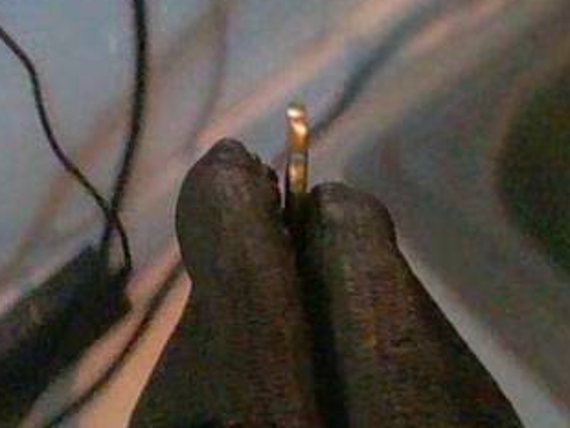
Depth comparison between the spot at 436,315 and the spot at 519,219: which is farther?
The spot at 519,219
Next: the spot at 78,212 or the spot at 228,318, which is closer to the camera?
The spot at 228,318
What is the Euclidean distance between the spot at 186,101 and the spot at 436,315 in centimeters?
38.1 cm
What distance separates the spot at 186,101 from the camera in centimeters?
44.0 cm
